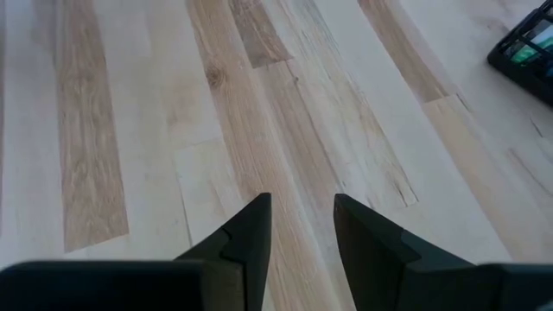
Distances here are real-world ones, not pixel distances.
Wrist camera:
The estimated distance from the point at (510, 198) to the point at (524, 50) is 13 centimeters.
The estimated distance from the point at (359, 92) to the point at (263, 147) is 10 centimeters.
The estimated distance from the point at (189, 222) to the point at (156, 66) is 15 centimeters.
